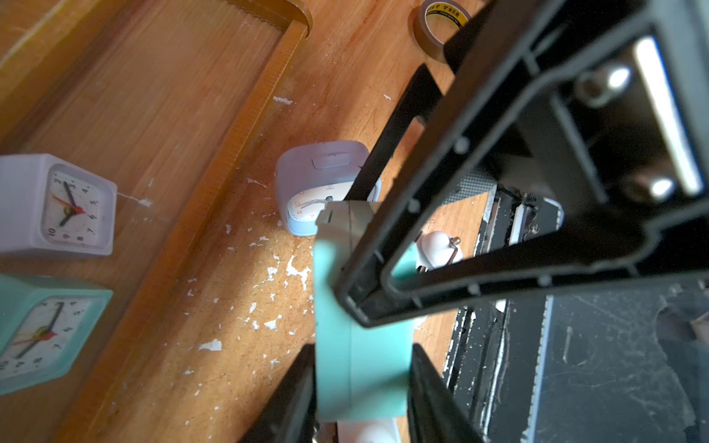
To tap the teal cube clock @ column 67, row 316 on the edge nearest to the gripper, which edge should the gripper aim for, left or right as seen by the camera?

Right.

Ignoring the half of the frame that the whitish cube clock @ column 65, row 228 is missing from, which half remains to look at, right or left?

Left.

Working up from the photo's lower edge, would the teal cube clock @ column 67, row 316 be met sooner than the whitish cube clock @ column 65, row 228?

Yes.

